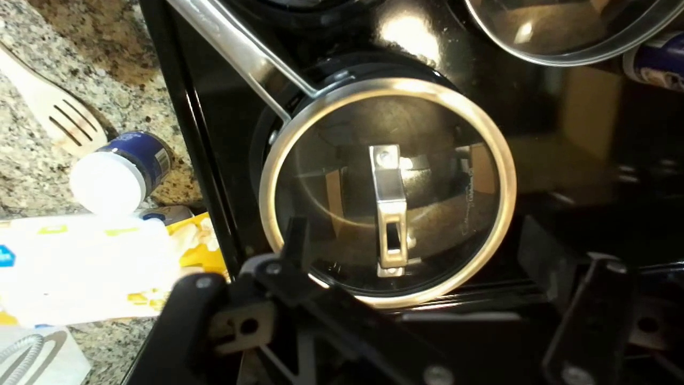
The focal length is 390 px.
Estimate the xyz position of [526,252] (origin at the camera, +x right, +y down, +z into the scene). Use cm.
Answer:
(7.3, 2.3, 15.7)

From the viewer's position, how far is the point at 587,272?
0.120 metres

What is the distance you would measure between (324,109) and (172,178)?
28.4 centimetres

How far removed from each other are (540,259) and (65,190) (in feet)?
1.681

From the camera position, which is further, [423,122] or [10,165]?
[10,165]

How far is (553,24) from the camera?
0.360 m

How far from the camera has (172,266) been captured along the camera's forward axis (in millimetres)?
438

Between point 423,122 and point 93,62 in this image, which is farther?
point 93,62

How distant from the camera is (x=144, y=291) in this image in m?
0.456

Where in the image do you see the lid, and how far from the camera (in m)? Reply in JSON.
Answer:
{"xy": [342, 161], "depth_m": 0.345}

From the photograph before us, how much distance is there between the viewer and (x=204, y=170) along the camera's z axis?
1.276 ft

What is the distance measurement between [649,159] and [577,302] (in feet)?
1.388

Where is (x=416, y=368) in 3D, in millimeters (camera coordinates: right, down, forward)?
(13, 31, 69)

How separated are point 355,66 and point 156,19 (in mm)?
173

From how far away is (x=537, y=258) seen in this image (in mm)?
148

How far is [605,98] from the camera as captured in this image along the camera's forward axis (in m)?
0.384

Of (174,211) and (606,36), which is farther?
(174,211)

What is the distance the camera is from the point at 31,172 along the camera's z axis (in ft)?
1.484
